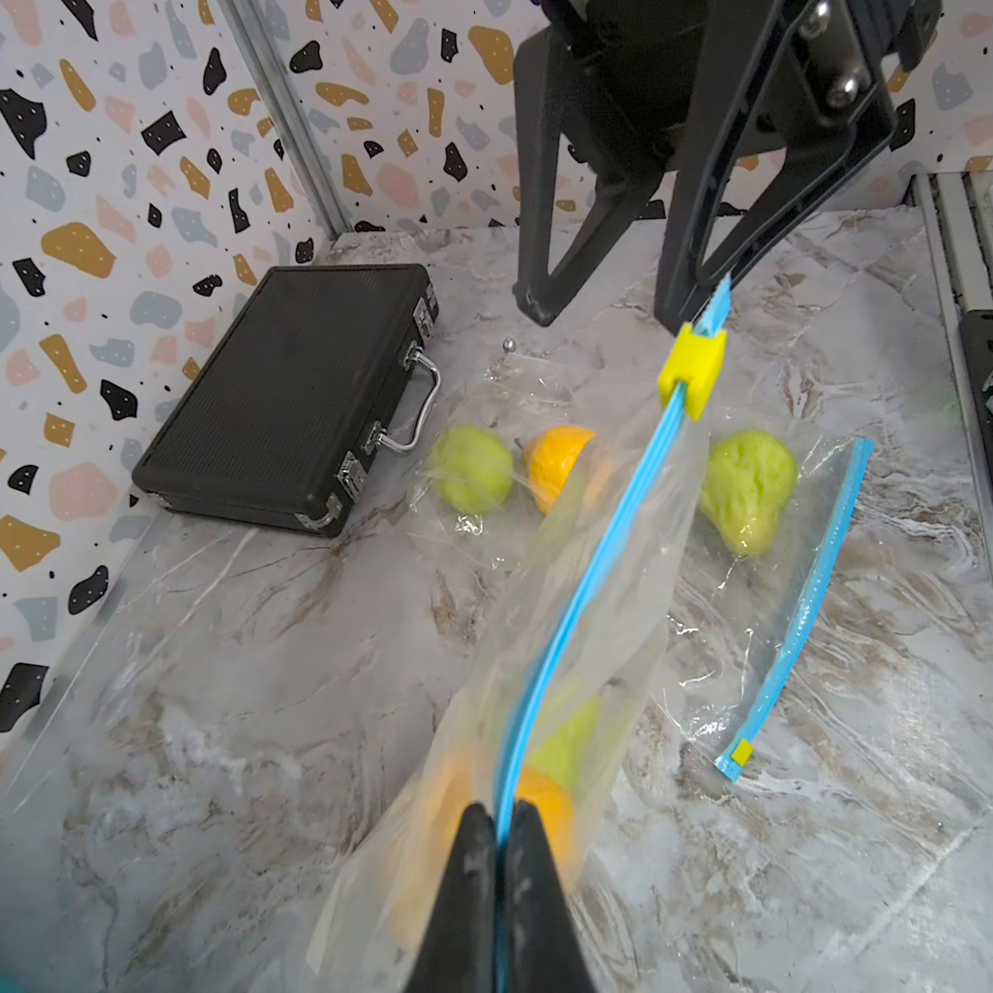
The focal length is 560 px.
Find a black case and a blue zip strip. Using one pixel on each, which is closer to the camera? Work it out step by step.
Black case: pixel (262, 449), depth ~ 49.6 cm
Blue zip strip: pixel (814, 591), depth ~ 39.6 cm
Depths: 39.6 < 49.6
Closer: blue zip strip
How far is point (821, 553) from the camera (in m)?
0.41
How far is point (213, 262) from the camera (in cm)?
64.3
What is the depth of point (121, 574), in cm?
55.7
